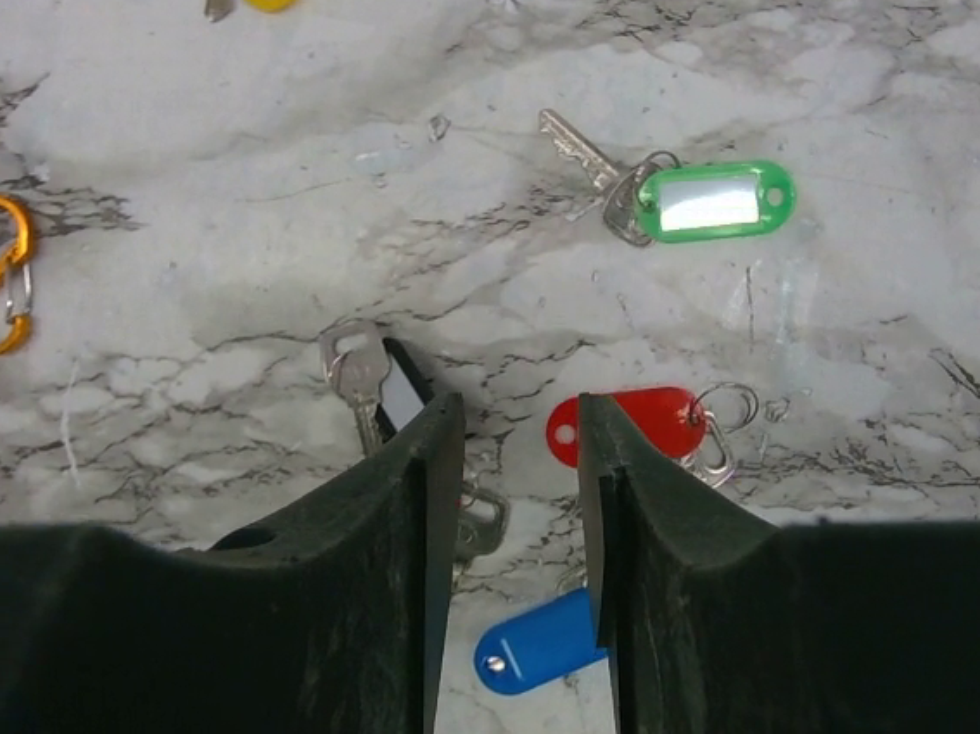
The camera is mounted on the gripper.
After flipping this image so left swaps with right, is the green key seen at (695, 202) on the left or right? Left
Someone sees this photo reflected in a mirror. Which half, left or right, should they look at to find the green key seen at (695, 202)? Left
